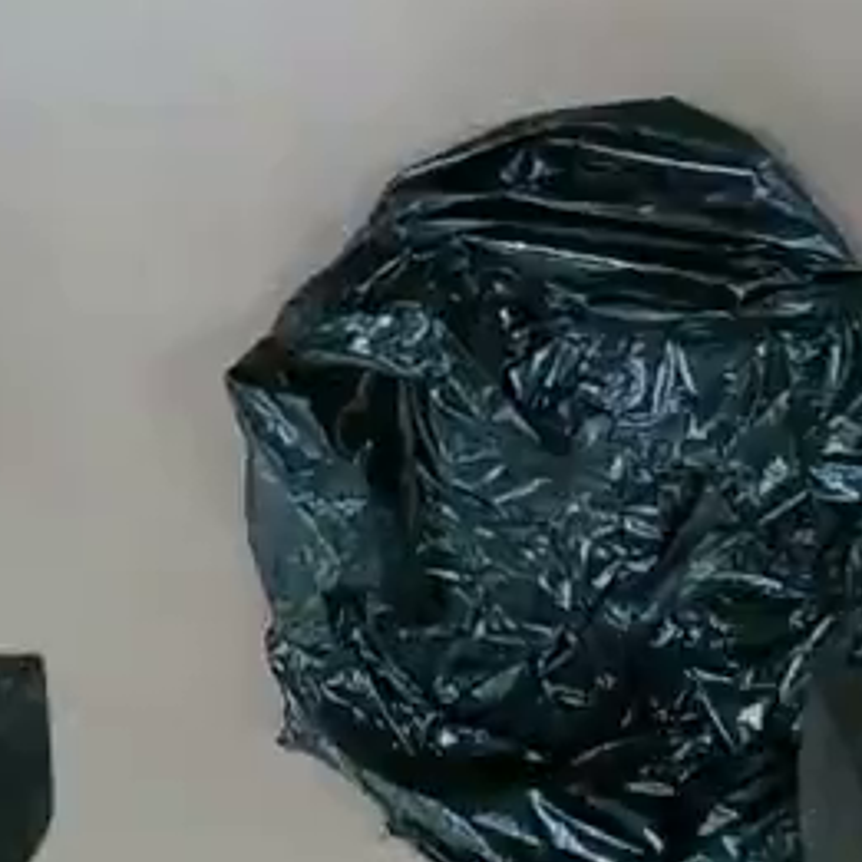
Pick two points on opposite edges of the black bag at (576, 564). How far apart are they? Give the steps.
Physical size ≈ 33.3 cm
Edges: (381, 808), (842, 234)
Apparent size = sqrt((842 - 381)^2 + (808 - 234)^2) = 736 px
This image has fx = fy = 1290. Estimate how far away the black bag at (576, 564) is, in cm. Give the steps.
Distance from the camera = focal length * physical size / apparent size = 1290 * 33.3 / 736 = 58.4 cm
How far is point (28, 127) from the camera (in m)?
0.591
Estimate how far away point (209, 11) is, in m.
0.578
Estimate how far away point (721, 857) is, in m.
0.572
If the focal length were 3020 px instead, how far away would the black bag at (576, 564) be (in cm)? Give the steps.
Distance from the camera = focal length * physical size / apparent size = 3020 * 33.3 / 736 = 136.6 cm
